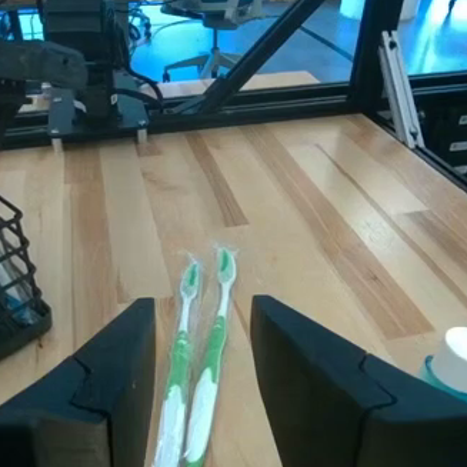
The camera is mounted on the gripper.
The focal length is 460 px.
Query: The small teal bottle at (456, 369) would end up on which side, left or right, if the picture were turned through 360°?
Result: Right
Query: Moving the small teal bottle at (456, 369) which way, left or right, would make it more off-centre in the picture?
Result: Right
